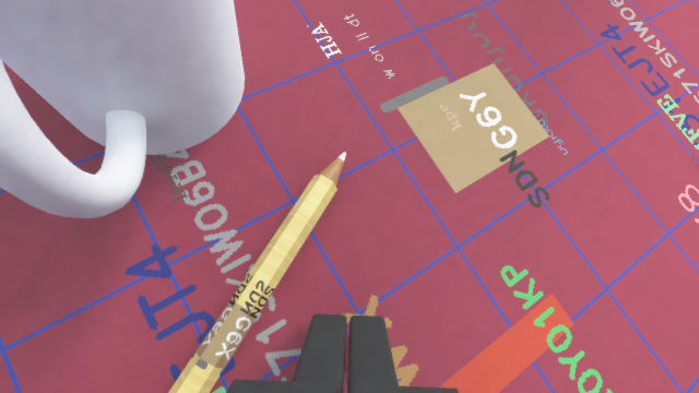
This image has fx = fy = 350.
Q1. lateral delta fingertips to the pencil
Report lengths in centimetres.
A1. left 2.8

Q2. fingertips to the mug under 5 cm? True or false?
A2. False.

Q3. Is the gripper to the left of the spot at (561, 295) in the image? True or false?
A3. True.

